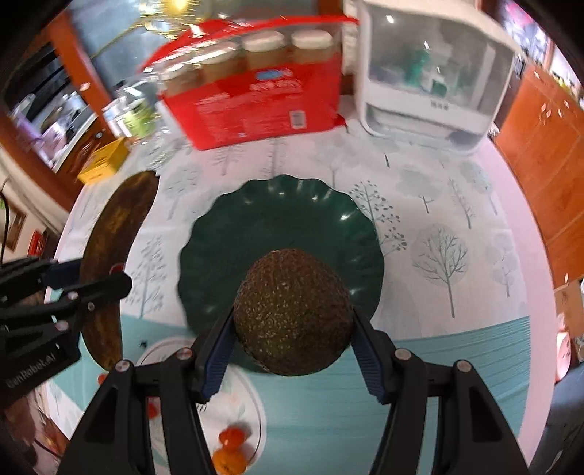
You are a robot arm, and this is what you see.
The green plate sits 0.280 m from the camera.
The width of the avocado is 0.058 m.
From the avocado at pixel x=292, y=314 to the green plate at pixel x=256, y=227 it is 0.206 m.
